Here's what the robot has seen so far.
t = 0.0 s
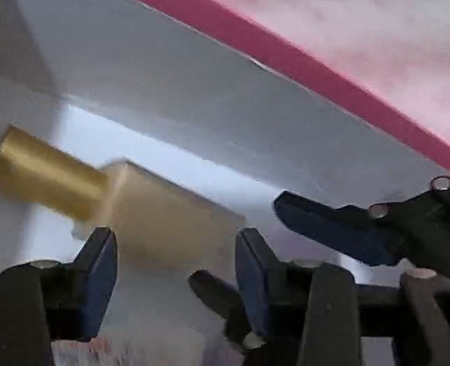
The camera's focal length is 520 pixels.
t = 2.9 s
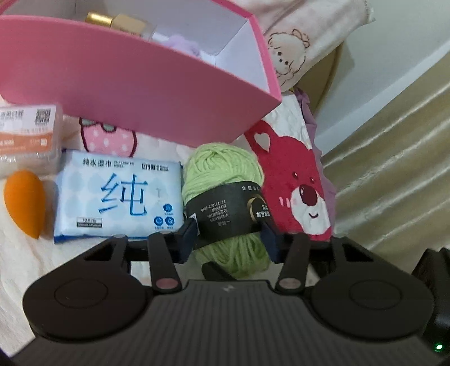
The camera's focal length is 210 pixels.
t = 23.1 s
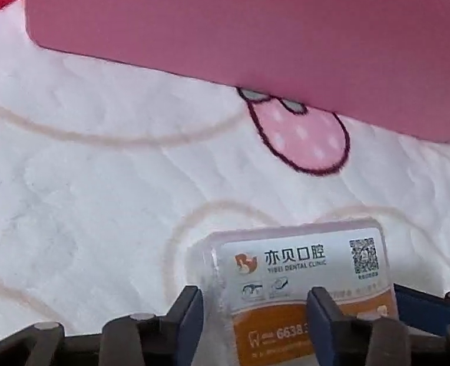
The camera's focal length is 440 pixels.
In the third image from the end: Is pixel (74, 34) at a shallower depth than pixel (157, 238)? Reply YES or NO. YES
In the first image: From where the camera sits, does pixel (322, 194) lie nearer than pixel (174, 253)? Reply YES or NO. NO
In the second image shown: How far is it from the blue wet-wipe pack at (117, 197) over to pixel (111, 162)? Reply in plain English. They're about 1.3 in apart.
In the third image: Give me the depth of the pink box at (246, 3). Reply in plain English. Depth: 6.5 in.
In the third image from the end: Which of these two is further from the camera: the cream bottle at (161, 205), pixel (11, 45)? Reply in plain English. The cream bottle at (161, 205) lies farther out.
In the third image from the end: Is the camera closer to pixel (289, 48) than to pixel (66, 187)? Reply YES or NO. YES
